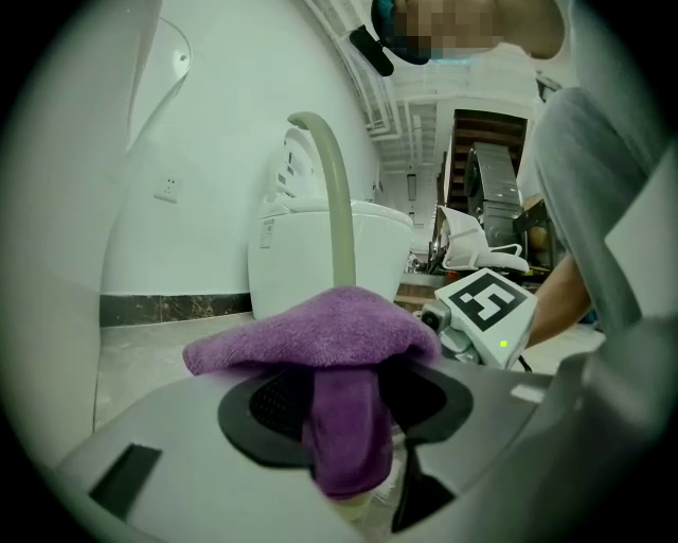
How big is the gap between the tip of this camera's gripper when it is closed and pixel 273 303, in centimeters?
48.7

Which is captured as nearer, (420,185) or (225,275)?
(225,275)

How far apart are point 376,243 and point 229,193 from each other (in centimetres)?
61.7

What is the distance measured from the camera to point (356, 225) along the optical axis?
0.431 m

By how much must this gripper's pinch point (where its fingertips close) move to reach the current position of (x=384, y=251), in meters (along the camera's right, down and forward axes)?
(0.122, -0.106, 0.344)

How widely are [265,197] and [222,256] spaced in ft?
0.965

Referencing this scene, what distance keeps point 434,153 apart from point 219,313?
3605 mm

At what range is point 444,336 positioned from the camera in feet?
0.410

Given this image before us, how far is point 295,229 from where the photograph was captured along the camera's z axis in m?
0.474

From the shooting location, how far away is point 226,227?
564 millimetres

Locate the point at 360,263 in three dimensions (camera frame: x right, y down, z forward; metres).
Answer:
(0.061, -0.018, 0.453)

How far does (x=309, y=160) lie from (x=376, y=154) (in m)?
2.293

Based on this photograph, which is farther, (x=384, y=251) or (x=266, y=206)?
(x=266, y=206)

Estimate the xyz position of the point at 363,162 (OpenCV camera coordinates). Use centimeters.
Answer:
(33.6, -146.0, 194.0)

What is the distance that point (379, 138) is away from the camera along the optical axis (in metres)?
2.097

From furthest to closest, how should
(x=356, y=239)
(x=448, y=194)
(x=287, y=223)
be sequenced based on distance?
(x=448, y=194) → (x=287, y=223) → (x=356, y=239)

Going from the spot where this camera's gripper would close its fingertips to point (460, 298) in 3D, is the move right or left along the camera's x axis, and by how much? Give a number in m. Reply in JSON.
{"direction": "right", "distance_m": 0.108}

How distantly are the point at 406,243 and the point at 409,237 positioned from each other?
2.6 centimetres

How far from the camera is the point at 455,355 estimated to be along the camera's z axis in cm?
10.9

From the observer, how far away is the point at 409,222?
18.91 inches

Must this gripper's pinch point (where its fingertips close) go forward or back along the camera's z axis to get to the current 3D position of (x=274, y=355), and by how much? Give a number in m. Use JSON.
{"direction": "back", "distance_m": 0.047}

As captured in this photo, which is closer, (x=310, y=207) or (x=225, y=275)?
(x=310, y=207)

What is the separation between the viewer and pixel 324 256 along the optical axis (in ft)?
1.491

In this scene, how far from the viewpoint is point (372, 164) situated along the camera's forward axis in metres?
2.284

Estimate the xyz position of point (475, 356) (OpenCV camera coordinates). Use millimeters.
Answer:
(111, 71, 99)

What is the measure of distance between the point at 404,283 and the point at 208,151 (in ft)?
4.572

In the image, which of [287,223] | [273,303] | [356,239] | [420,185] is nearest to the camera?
[356,239]
